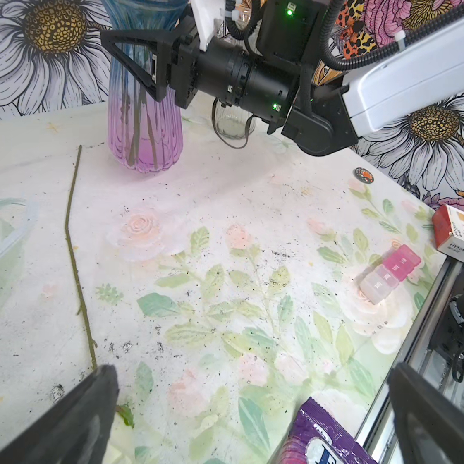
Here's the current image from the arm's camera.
From the camera's view, which side of the purple vase, right or left, is farther from the gripper?
Left
Which would a vertical shutter slit moving right-to-left across the frame expose last, the purple vase or the pink bloom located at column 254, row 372?
The purple vase
